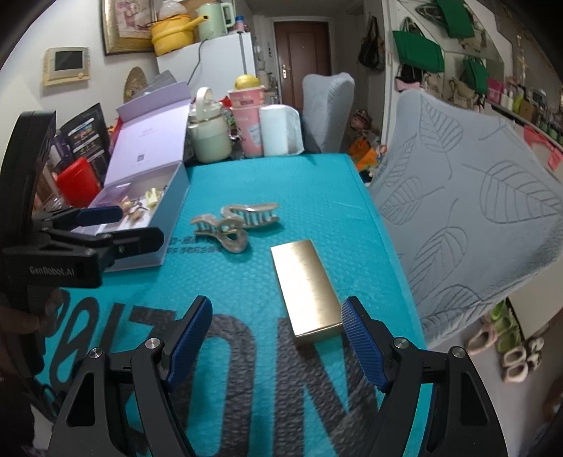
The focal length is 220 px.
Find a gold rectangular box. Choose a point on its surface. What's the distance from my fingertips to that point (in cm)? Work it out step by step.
Where the fingertips would meet: at (279, 299), depth ≈ 12.9 cm
Gold rectangular box: at (313, 307), depth ≈ 17.3 cm
Ahead = object depth − fingertip depth = 17.3 − 12.9 = 4.4 cm
Right of the fingertips ≈ 2.9 cm
Down from the fingertips ≈ 1.9 cm
Straight-line distance = √(ahead² + right² + down²) = √(4.4² + 2.9² + 1.9²) = 5.6 cm
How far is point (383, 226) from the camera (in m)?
0.28
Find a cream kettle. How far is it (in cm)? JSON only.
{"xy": [208, 127], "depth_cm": 43.6}
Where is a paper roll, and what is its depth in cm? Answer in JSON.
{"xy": [280, 126], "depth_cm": 42.5}
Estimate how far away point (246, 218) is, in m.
0.29
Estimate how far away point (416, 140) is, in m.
0.32
